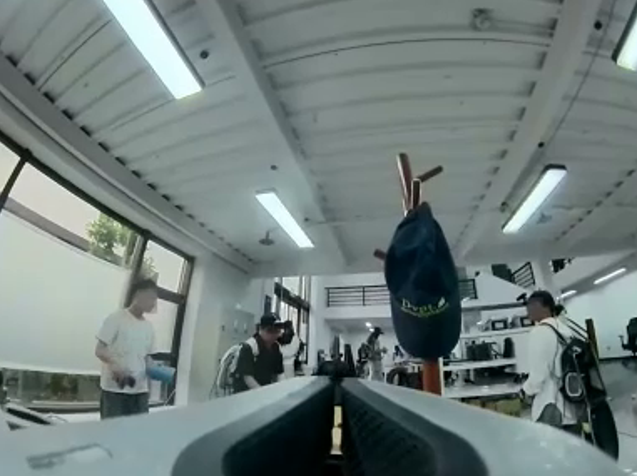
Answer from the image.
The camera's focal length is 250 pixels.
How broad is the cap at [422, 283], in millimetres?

117 mm

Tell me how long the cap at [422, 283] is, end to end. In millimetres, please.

267 mm

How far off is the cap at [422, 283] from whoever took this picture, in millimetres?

393 mm

